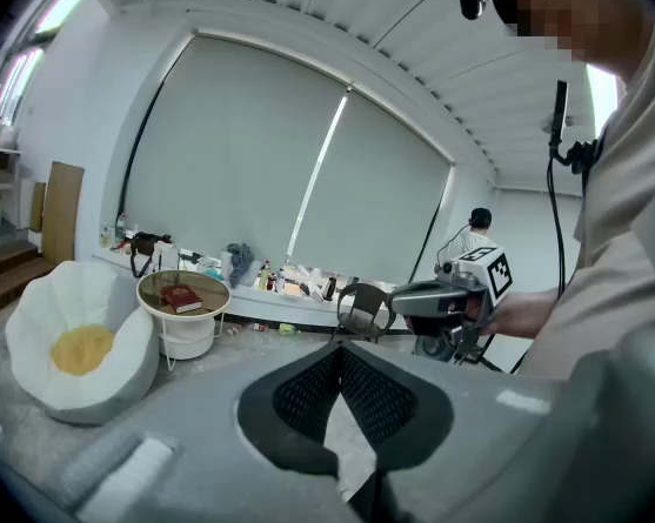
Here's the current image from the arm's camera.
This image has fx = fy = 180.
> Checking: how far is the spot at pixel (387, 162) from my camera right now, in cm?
around 176.7 centimetres
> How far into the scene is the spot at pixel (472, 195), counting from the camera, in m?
around 2.092 metres
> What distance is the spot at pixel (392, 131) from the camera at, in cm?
around 167.6 centimetres
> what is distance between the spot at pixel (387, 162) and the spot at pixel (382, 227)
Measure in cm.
around 75.2 centimetres
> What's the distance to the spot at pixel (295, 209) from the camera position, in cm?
around 163.6 centimetres
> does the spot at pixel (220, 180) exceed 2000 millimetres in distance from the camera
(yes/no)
no
